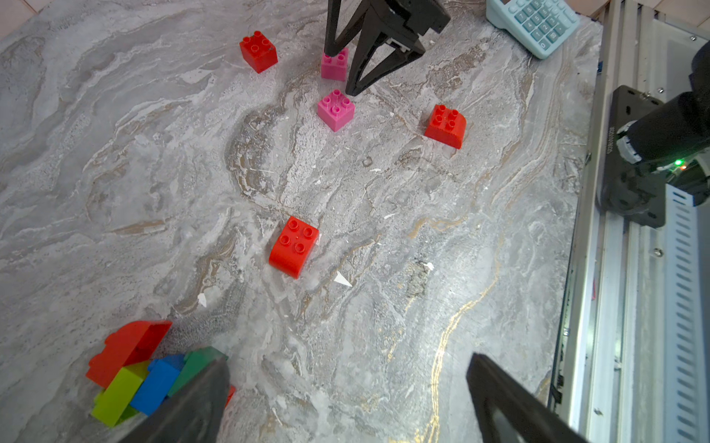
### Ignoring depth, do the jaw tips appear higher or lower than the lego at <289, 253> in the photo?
The jaw tips are lower in the photo.

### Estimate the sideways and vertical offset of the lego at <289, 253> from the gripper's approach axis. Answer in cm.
Move the gripper 5.4 cm left and 3.7 cm down.

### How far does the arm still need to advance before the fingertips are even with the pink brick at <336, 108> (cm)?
24.6 cm along the approach axis.

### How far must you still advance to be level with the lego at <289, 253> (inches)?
About 5.2 in.

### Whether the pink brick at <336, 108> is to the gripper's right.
No

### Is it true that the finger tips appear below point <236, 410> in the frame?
No.

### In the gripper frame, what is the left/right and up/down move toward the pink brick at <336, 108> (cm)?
You'd move 1.3 cm left and 7.2 cm up.

